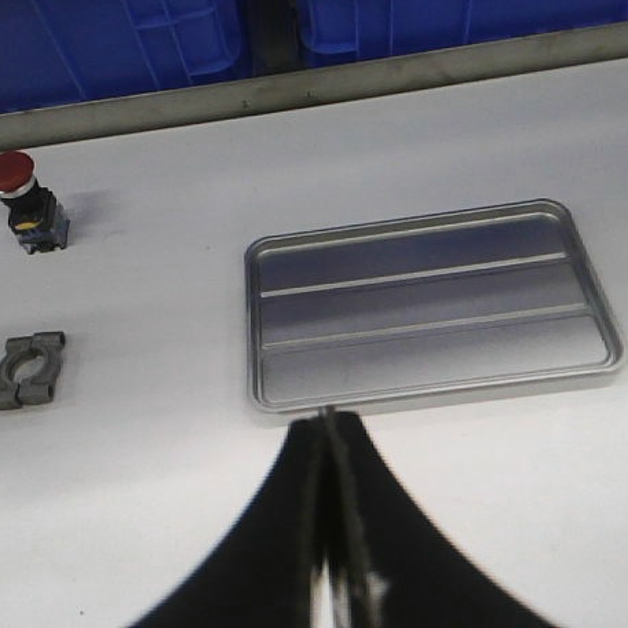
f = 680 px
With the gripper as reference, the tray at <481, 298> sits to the right.
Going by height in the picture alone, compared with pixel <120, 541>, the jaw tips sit higher.
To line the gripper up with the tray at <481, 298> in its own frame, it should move 11 cm right and 10 cm down.
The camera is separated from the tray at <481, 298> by 45 cm.
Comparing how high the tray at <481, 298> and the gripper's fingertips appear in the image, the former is higher.
